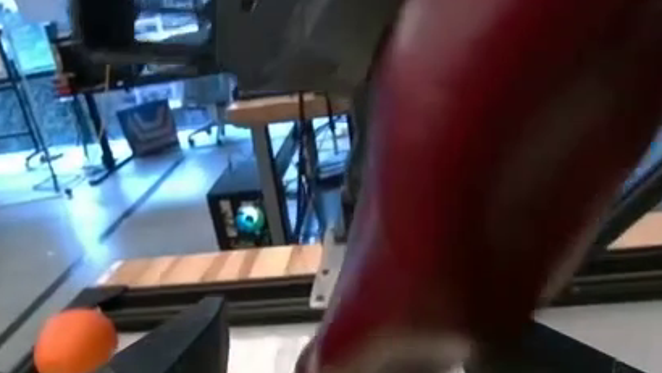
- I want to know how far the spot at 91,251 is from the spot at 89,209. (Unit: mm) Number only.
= 807
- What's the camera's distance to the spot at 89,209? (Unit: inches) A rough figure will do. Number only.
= 145
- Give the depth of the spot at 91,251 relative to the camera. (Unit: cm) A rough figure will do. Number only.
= 299
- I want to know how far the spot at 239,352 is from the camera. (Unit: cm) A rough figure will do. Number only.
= 49
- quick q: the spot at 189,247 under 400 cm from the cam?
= yes
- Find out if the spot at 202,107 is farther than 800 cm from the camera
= no
